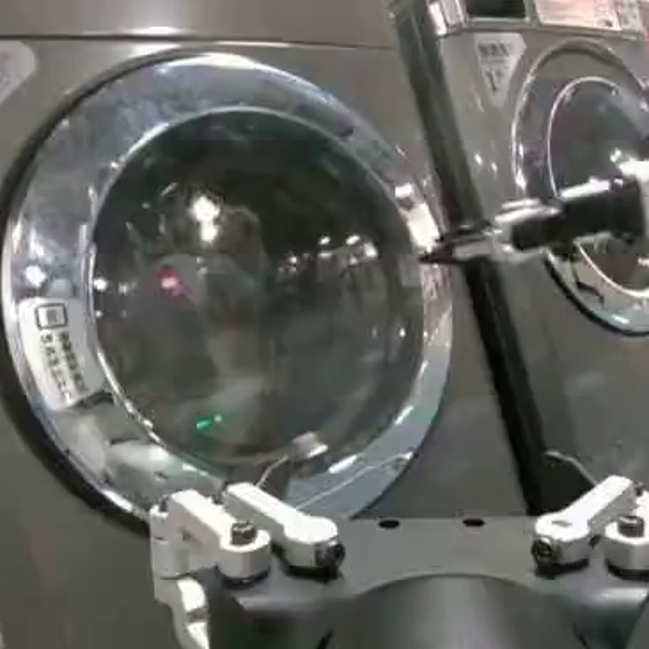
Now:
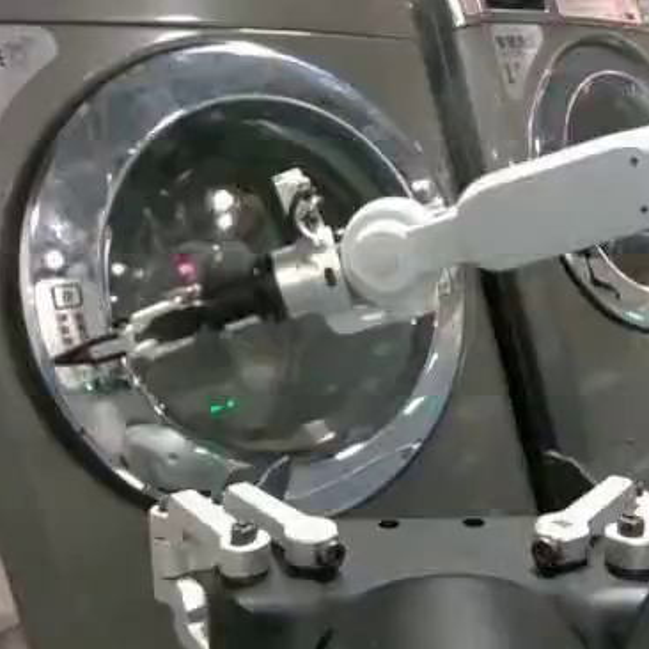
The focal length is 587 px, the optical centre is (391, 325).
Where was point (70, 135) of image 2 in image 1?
[51, 151]
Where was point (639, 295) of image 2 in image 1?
[623, 298]
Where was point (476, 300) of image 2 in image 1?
[463, 306]
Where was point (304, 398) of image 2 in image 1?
[292, 411]
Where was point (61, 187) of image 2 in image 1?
[42, 203]
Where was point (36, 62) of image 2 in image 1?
[15, 78]
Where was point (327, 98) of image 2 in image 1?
[309, 108]
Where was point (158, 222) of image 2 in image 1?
[141, 236]
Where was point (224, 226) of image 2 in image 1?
[208, 238]
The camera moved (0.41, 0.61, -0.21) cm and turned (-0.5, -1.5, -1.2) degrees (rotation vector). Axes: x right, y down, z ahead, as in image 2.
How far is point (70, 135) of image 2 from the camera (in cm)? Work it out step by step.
Same point in image 1: (51, 151)
Lens distortion: small
Without the rotation = (51, 151) rotated by (0.5, 1.5, 1.2) degrees = (74, 141)
Shift in y = 141 - 135 = 6 px, too small to triangulate
Depth ≈ 58.1 cm
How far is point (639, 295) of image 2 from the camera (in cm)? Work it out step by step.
Same point in image 1: (623, 298)
Lens distortion: small
Without the rotation = (623, 298) rotated by (0.5, 1.5, 1.2) degrees = (642, 298)
Shift in x = 642 - 639 = 3 px, too small to triangulate
Depth ≈ 107.5 cm
